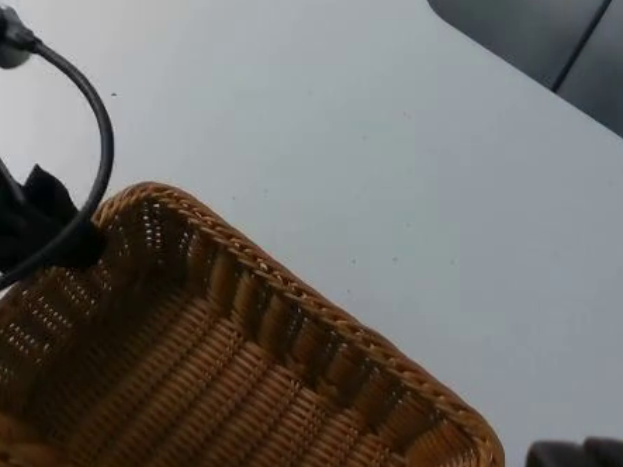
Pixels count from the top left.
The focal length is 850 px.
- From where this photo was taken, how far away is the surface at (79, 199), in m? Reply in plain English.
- The depth of the surface at (79, 199) is 0.613 m.
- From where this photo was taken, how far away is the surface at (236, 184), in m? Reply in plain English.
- The depth of the surface at (236, 184) is 0.633 m.
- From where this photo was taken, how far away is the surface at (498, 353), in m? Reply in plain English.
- The depth of the surface at (498, 353) is 0.594 m.
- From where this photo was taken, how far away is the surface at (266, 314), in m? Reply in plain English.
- The depth of the surface at (266, 314) is 0.548 m.
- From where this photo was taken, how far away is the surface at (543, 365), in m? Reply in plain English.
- The depth of the surface at (543, 365) is 0.594 m.
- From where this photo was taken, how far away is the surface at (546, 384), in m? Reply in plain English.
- The depth of the surface at (546, 384) is 0.588 m.
